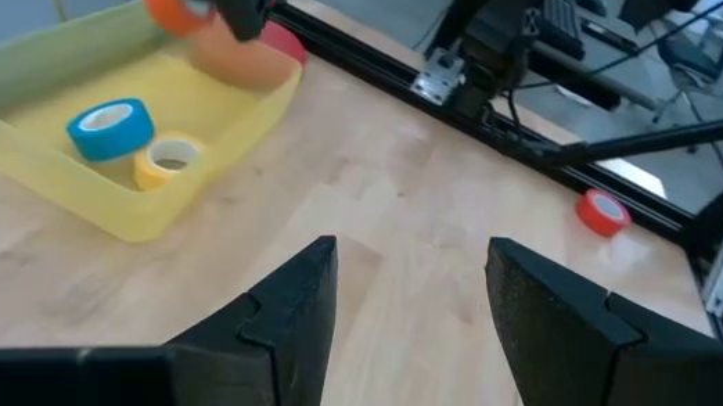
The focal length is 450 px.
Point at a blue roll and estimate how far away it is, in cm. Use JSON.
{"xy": [110, 130], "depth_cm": 35.2}
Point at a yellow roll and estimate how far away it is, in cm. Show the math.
Location: (175, 148)
Opposite edges: (134, 180), (188, 137)
Size in the image = √((188 − 134)² + (180 − 137)²) = 69 px
True size ≈ 5.8 cm
Distance = focal length × true size ÷ size in the image = 450 × 5.8 ÷ 69 = 37.8 cm
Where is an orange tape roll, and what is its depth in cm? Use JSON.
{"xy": [180, 14], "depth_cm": 30.4}
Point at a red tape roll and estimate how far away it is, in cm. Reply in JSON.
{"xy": [603, 214], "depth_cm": 56.2}
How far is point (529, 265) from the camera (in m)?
0.087
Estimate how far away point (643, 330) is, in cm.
6.1
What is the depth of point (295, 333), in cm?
6.8
